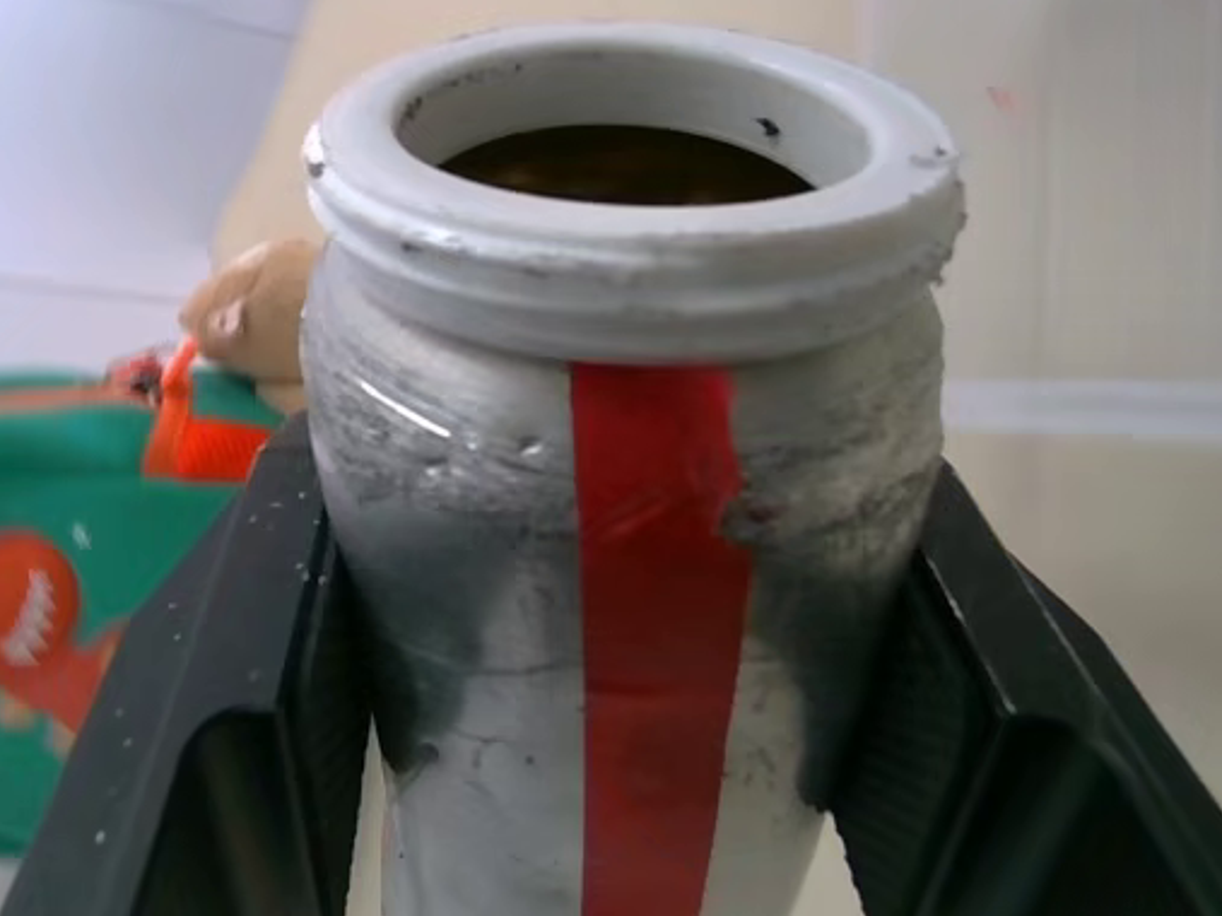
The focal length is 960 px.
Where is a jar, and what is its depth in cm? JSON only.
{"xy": [625, 379], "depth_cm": 5.4}
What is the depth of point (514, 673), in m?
0.062
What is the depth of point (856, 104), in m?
0.064
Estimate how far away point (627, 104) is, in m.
0.071
